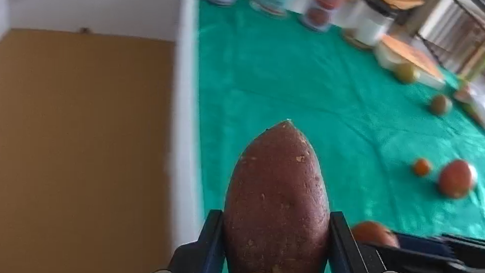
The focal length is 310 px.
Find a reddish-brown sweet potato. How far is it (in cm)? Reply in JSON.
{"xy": [275, 238], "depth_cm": 9.8}
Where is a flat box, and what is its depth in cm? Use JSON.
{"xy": [410, 54], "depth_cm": 72.3}
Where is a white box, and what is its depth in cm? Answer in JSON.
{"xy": [185, 119], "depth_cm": 23.5}
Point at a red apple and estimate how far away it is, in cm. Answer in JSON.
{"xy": [455, 177], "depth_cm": 42.3}
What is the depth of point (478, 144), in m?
0.636
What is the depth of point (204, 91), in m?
0.403
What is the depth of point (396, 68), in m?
0.641
